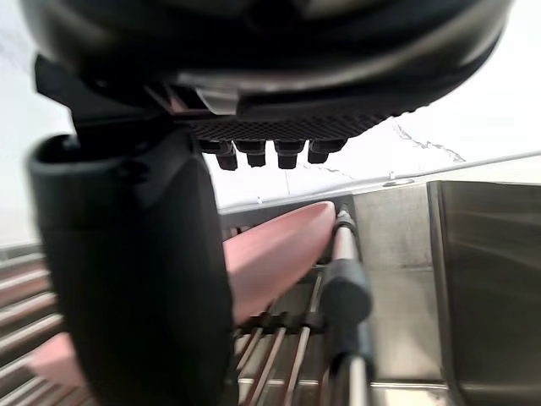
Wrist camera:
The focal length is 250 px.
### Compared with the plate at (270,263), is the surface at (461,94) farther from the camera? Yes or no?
yes

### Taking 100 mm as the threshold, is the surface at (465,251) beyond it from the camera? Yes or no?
yes

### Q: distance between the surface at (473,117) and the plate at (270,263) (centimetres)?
37.9 cm

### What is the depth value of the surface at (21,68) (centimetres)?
52.1 cm

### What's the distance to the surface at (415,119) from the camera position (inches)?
13.8 in

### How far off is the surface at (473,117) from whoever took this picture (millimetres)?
333 mm

